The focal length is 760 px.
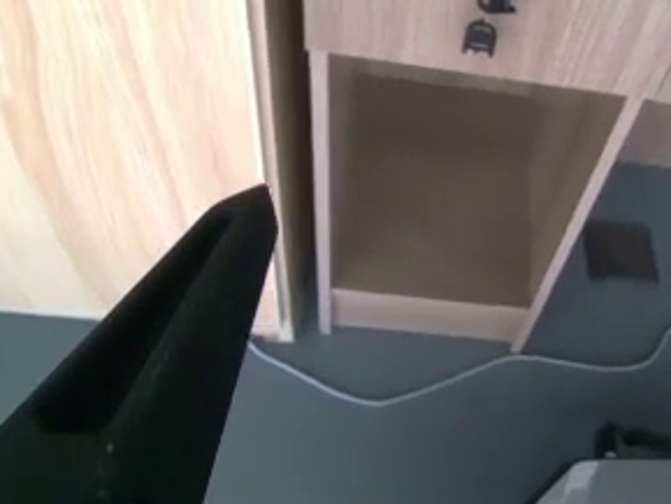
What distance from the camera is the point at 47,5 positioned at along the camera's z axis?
2.009 ft

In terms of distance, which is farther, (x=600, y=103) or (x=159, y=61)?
(x=600, y=103)

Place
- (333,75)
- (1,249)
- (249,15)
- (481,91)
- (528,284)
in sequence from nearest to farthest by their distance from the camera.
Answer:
(249,15) → (333,75) → (1,249) → (528,284) → (481,91)

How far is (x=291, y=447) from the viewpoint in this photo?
102.4 centimetres

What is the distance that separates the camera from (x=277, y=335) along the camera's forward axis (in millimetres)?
1082

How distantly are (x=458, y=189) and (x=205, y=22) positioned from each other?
0.564 meters

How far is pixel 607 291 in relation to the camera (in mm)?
1138

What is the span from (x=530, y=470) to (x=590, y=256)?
363 millimetres

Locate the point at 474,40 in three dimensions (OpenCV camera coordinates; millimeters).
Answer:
(105, -158, 562)

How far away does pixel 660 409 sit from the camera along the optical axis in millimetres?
1041

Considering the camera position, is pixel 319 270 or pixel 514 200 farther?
pixel 514 200

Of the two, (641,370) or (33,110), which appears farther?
(641,370)

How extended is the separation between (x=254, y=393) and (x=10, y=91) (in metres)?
0.518

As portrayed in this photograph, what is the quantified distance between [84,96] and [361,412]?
55.6 cm

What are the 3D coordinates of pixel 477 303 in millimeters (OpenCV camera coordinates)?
(188, 70, 992)

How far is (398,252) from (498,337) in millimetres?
201

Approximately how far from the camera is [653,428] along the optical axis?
1028mm

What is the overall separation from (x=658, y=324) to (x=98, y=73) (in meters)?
0.856

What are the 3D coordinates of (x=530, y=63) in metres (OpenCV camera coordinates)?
(0.158, -0.153, 0.600)

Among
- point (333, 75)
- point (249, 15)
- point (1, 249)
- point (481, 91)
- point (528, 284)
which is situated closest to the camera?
point (249, 15)

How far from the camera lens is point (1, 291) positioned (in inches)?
39.07

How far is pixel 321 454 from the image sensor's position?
1018 mm

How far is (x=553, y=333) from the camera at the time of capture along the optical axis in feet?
3.617
